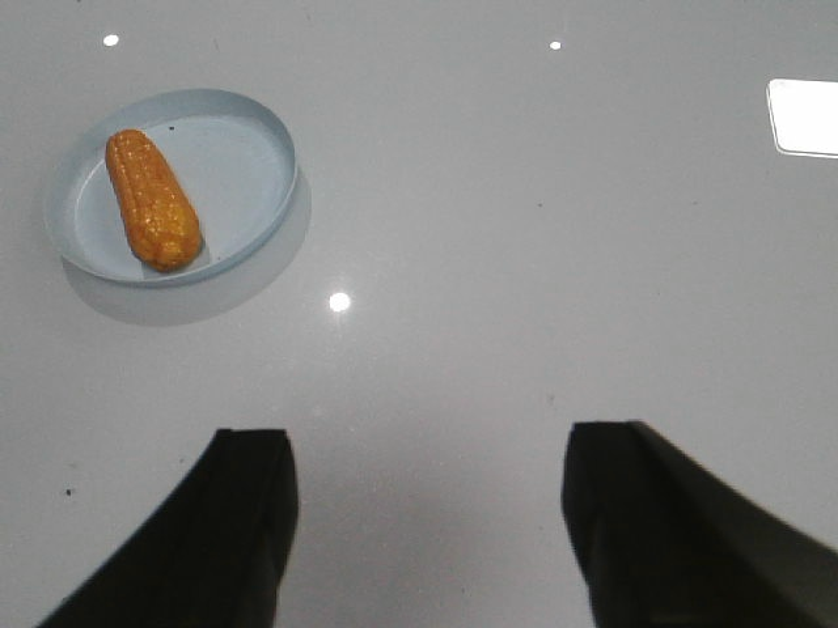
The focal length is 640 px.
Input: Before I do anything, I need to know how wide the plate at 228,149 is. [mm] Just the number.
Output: 179
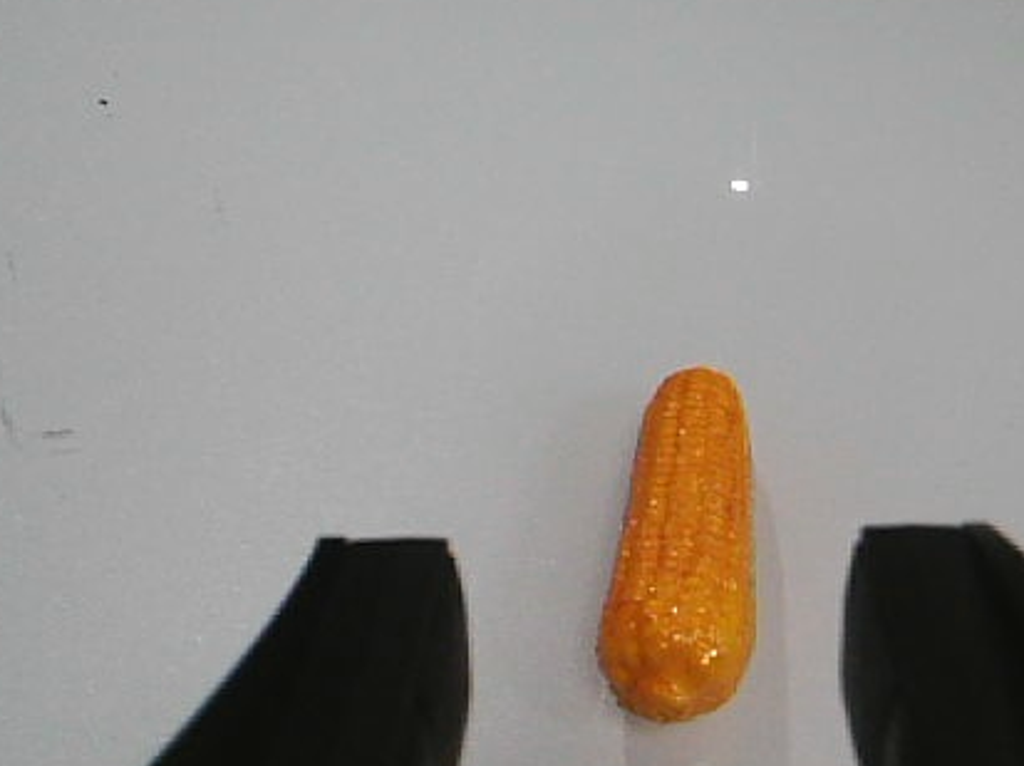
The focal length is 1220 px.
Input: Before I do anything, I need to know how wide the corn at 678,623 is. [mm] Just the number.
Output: 40
